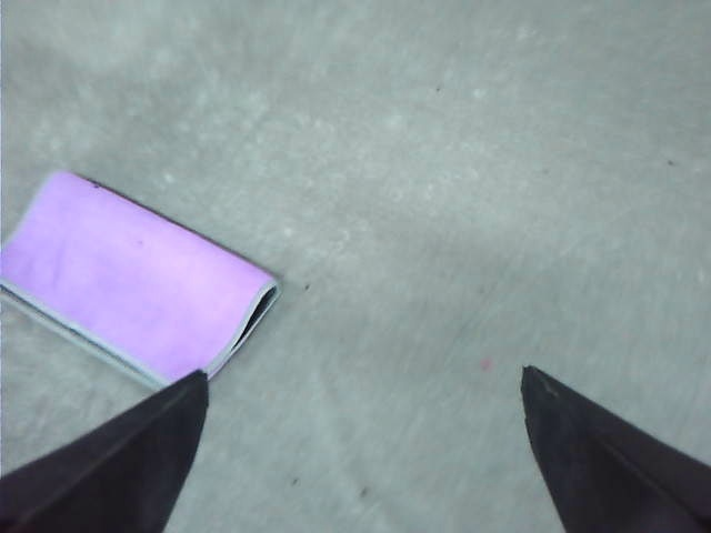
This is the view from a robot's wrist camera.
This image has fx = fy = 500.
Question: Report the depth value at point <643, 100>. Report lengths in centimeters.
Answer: 48.4 centimetres

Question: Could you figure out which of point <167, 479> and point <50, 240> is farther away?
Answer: Point <50, 240>

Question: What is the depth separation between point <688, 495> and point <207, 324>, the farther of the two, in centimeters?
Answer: 32.6 centimetres

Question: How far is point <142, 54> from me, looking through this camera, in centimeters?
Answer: 52.2 centimetres

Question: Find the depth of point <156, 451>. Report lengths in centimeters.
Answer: 9.6 centimetres

